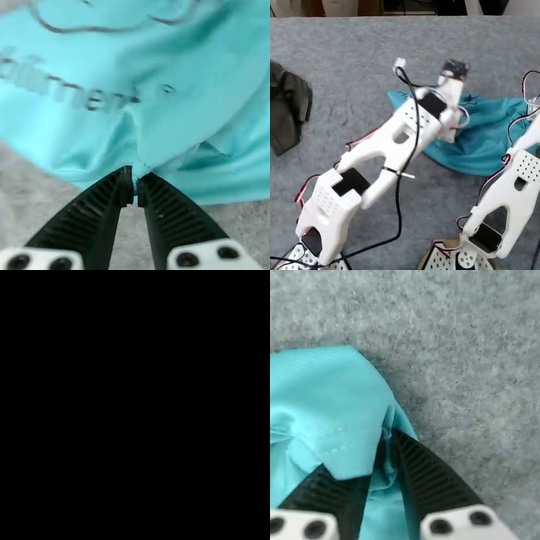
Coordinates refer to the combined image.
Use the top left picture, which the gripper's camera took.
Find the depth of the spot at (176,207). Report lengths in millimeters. approx. 100mm
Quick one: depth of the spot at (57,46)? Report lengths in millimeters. approx. 175mm
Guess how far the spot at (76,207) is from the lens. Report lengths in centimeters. approx. 9.9cm
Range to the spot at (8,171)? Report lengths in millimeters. approx. 191mm
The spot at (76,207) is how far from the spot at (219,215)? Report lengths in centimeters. approx. 14.4cm
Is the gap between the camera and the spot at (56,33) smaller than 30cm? yes
